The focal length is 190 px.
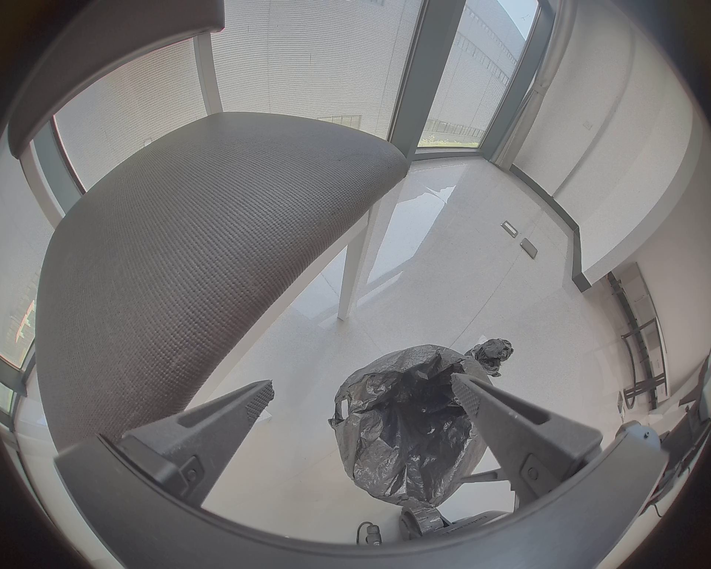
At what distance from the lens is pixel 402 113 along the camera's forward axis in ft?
2.600

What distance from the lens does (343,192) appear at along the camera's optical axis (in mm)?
110

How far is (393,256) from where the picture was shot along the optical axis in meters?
0.677

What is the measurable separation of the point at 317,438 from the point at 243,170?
0.518 metres

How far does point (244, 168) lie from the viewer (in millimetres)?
101

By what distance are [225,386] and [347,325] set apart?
371 mm

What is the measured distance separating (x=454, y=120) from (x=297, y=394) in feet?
6.324

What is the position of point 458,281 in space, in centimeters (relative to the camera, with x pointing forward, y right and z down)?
(66.9, 39.0, -1.3)

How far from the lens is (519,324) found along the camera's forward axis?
0.615 m

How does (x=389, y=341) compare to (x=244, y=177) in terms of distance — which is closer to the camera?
(x=244, y=177)

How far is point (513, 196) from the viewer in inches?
49.39

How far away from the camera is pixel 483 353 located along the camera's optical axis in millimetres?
433

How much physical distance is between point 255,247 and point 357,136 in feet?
0.491

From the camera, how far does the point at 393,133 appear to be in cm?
90.9

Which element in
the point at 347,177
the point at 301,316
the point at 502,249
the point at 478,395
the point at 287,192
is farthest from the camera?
the point at 502,249

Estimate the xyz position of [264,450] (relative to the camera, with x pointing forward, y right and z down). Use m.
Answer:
(0.337, -0.213, 0.392)

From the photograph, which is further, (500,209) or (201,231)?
(500,209)

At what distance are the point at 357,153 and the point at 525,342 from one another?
2.833ft

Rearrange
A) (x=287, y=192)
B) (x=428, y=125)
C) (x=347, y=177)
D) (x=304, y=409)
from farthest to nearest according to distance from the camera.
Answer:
(x=428, y=125)
(x=304, y=409)
(x=347, y=177)
(x=287, y=192)

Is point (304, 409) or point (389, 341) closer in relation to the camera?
point (304, 409)

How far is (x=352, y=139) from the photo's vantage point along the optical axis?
14.5 centimetres

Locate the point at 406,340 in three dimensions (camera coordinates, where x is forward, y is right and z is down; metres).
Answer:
(0.529, 0.146, 0.160)

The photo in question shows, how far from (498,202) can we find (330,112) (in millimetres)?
1222
